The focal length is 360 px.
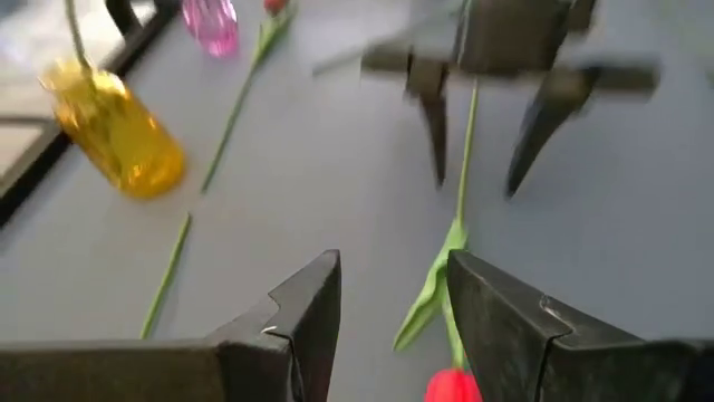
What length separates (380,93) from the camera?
37.8cm

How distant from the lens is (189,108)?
39.4 cm

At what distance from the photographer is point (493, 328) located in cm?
7.6

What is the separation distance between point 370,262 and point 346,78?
0.23 m

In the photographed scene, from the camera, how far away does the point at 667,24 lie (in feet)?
1.33

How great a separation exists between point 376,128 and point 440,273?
15.8cm

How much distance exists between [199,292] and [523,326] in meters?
0.26

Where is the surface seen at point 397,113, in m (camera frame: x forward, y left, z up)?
(0.359, -0.037, 0.090)

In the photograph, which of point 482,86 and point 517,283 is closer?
point 517,283

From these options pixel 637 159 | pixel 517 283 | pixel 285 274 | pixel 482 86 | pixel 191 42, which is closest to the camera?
pixel 517 283

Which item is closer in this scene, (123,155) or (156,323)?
(156,323)

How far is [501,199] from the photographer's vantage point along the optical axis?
289 millimetres

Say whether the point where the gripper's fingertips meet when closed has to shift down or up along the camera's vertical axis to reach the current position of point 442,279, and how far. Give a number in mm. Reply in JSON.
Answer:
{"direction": "down", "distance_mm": 34}

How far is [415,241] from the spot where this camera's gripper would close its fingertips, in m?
0.17

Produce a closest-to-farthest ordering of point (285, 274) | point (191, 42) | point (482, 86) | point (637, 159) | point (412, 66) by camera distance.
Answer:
1. point (412, 66)
2. point (285, 274)
3. point (637, 159)
4. point (482, 86)
5. point (191, 42)

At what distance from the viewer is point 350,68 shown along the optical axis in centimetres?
40.8

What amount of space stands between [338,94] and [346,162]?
3.84 inches

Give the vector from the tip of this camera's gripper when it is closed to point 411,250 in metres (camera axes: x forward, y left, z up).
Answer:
(0.161, -0.027, -0.015)

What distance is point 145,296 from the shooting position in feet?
0.88

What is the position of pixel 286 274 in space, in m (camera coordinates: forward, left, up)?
(0.268, 0.055, -0.052)

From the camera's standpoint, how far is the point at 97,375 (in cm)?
3.6

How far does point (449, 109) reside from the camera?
1.161ft

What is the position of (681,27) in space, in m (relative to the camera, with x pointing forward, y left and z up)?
(0.398, -0.356, 0.196)

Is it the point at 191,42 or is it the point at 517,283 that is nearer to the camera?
the point at 517,283

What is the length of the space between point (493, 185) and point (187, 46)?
16.63 inches

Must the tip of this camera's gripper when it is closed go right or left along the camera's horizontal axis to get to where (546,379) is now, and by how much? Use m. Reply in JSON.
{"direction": "right", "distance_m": 0.020}

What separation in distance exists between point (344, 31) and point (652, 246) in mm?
391
